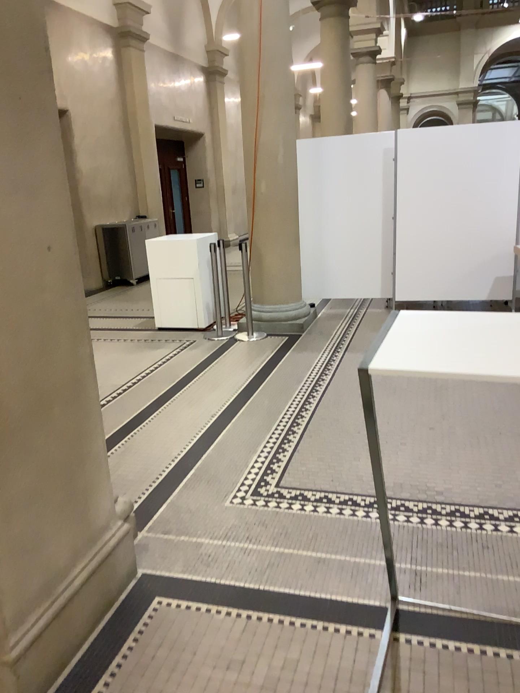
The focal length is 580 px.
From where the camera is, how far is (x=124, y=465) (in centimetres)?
325

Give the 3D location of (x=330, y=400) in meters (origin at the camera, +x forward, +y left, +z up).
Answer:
(4.04, -0.50, -0.43)

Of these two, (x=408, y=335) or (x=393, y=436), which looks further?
(x=393, y=436)

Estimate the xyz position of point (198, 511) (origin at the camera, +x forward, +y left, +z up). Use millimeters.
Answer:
(2793, 296, -837)

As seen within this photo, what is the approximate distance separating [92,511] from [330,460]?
1.48 metres

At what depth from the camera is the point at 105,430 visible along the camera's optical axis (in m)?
3.73

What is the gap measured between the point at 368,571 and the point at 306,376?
2342mm

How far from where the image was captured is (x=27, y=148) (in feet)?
5.68

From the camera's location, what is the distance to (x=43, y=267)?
1836 mm

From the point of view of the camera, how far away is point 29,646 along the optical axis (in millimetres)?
1759

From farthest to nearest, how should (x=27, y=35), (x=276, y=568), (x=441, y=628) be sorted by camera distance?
(x=276, y=568) → (x=441, y=628) → (x=27, y=35)

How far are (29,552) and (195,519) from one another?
1.04 metres

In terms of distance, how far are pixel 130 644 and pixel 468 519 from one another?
152 centimetres

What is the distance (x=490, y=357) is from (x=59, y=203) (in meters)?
1.40

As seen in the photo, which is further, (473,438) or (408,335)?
(473,438)

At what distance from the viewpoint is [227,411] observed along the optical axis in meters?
3.95

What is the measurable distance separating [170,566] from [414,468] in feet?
4.55

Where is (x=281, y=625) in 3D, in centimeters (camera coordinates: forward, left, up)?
(203, -8, -101)

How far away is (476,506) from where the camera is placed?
2680mm

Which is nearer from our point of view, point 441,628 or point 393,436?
point 441,628

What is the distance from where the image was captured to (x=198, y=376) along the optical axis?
471 cm

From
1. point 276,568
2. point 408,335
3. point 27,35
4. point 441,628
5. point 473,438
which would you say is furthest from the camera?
point 473,438

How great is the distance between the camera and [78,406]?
2.00 meters
